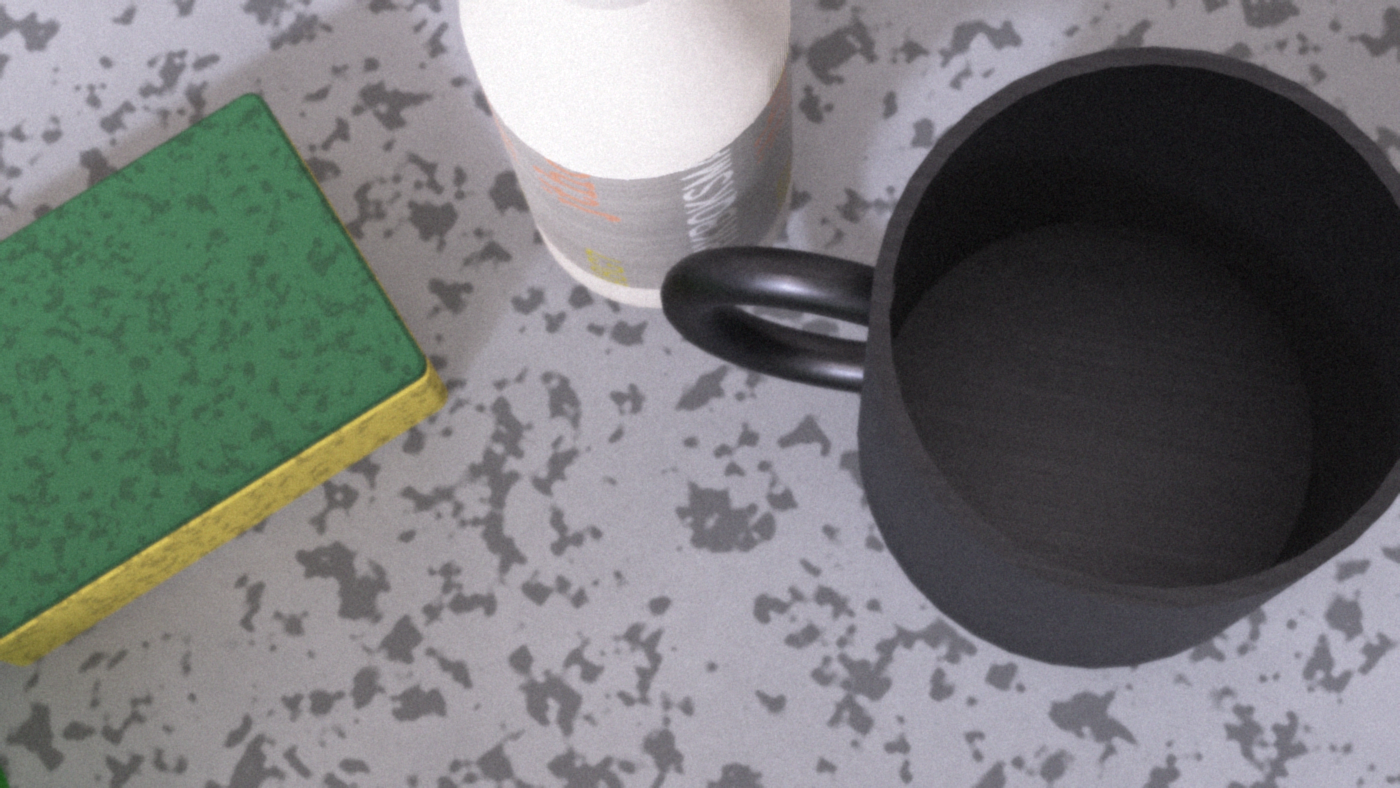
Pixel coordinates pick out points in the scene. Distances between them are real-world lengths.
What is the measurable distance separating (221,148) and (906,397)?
0.138 m

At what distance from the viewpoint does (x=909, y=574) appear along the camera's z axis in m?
0.464

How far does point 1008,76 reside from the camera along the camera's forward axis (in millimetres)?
490

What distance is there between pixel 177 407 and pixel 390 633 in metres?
0.061

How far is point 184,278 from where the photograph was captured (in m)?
0.453

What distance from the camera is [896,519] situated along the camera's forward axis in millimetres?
433

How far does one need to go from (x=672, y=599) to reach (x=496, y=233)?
0.266 feet

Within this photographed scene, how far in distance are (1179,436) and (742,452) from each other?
0.084 m

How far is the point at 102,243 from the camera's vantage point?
1.492ft

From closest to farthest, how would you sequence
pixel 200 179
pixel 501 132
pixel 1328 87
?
1. pixel 501 132
2. pixel 200 179
3. pixel 1328 87

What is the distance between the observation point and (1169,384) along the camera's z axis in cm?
47.1

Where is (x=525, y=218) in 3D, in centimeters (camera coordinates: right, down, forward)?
(-3.5, -3.5, 48.8)

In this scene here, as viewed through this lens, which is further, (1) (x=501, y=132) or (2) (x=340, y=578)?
(2) (x=340, y=578)

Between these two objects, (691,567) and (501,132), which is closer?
(501,132)

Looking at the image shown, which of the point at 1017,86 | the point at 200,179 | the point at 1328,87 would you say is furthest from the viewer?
the point at 1328,87

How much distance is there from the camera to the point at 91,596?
454mm

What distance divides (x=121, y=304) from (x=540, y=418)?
8.3 cm

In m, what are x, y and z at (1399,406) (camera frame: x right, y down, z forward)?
(0.112, 0.002, 0.394)

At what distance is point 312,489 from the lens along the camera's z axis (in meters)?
0.478

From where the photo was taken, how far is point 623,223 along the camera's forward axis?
424mm

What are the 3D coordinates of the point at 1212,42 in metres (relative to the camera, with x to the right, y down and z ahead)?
(0.102, -0.070, 0.489)

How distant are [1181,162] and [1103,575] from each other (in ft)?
0.267
